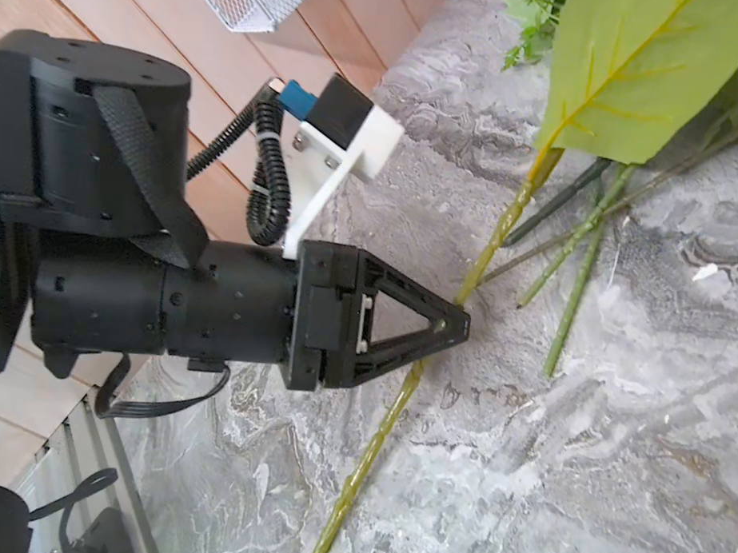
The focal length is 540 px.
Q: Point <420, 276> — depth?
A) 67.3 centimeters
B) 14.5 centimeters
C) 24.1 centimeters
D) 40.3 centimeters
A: D) 40.3 centimeters
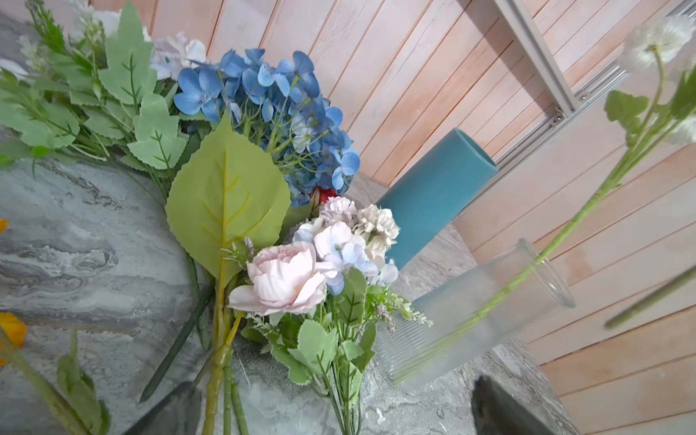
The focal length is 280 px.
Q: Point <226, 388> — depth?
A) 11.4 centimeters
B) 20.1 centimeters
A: B) 20.1 centimeters
